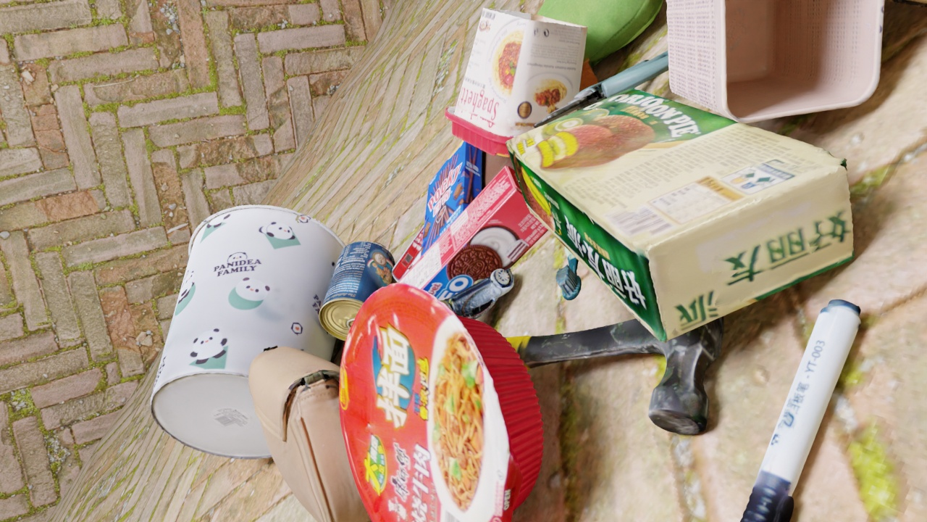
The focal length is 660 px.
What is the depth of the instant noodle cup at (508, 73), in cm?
64.3
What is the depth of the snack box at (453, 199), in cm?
74.6
